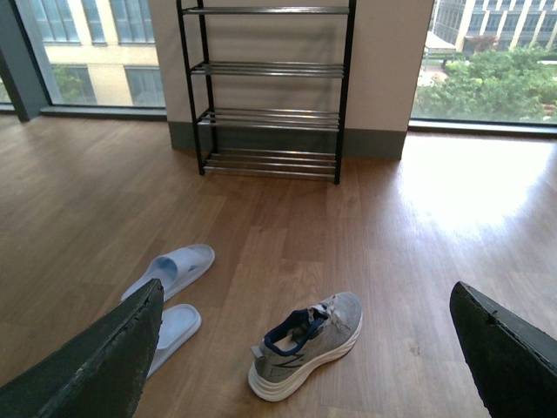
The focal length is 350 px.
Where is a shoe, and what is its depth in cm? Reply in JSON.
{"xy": [318, 334], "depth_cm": 61.7}
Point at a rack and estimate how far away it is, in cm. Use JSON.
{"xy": [306, 165], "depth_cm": 137.5}
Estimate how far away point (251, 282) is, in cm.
80.6
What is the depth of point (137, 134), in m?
1.636
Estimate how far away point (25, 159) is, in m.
1.353
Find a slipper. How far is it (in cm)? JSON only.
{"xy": [178, 267], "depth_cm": 77.8}
